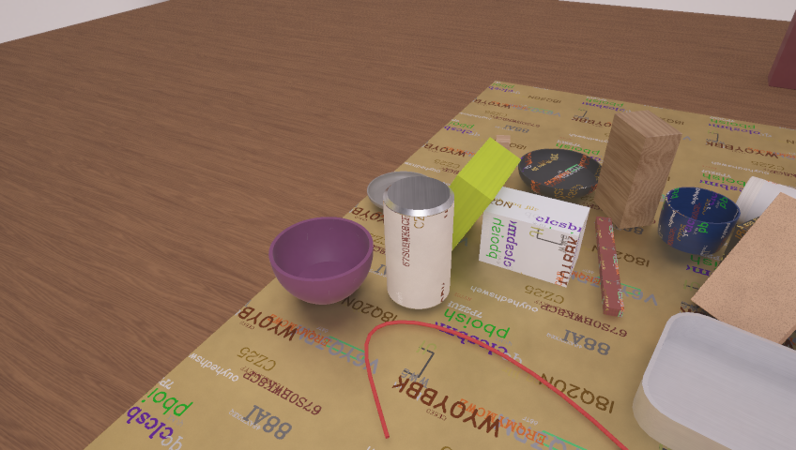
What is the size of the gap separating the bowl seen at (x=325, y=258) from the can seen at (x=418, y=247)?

1.4 cm.

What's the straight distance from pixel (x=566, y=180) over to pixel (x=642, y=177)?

13.4 cm.

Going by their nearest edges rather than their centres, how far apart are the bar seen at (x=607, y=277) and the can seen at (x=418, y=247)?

15.4 cm.

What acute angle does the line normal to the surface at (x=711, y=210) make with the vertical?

87°.

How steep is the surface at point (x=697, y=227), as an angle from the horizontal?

90°.

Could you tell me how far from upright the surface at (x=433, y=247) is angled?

0°.

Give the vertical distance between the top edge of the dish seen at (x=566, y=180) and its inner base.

1.6 cm.

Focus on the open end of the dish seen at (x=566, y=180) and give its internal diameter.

11.1 cm.

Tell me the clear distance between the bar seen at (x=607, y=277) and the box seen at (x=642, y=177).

0.6 cm.

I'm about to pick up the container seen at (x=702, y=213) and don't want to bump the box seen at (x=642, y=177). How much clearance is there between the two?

0.4 cm.

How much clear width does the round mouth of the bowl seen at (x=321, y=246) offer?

9.8 cm.

